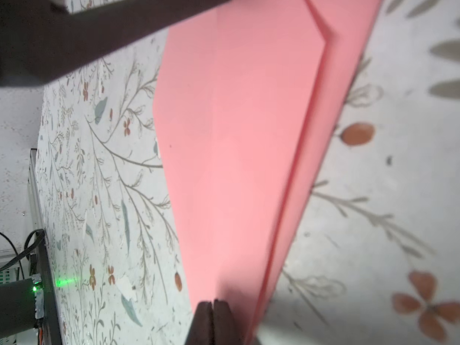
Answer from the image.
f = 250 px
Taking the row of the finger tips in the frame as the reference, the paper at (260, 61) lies above it.
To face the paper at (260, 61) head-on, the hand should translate 1.6 cm to the right and 8.1 cm up.
